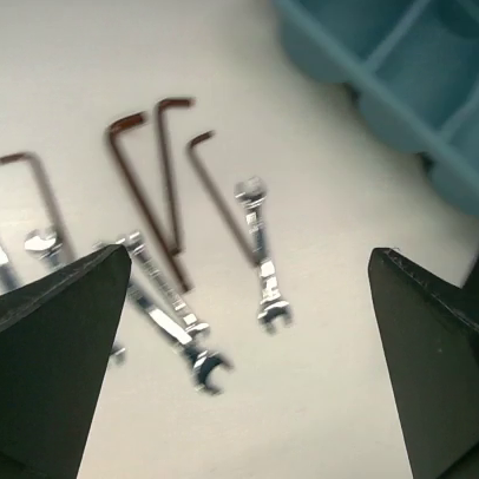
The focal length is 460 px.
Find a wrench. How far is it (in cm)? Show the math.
Pixel: (136, 243)
Edge pixels: (127, 236), (201, 332)
Size in the image = √((201 − 127)² + (332 − 236)²) = 121 px
Actual size ≈ 11.1 cm
Depth = focal length × actual size ÷ size in the image = 460 × 11.1 ÷ 121 = 42.2 cm
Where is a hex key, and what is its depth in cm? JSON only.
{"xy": [202, 171], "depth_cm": 46.4}
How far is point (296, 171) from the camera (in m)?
0.51
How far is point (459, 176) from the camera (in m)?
0.48
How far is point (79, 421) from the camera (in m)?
0.11
